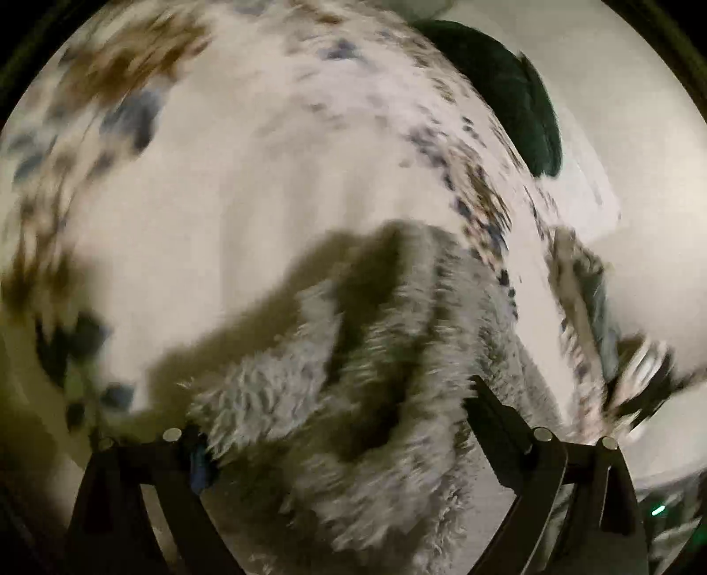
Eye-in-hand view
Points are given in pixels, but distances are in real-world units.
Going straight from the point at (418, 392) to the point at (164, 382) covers 10.8 centimeters.
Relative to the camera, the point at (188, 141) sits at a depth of 12.7 centimeters.
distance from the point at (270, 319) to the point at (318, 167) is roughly 11.4 centimeters
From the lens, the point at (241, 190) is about 13.8 centimeters away.
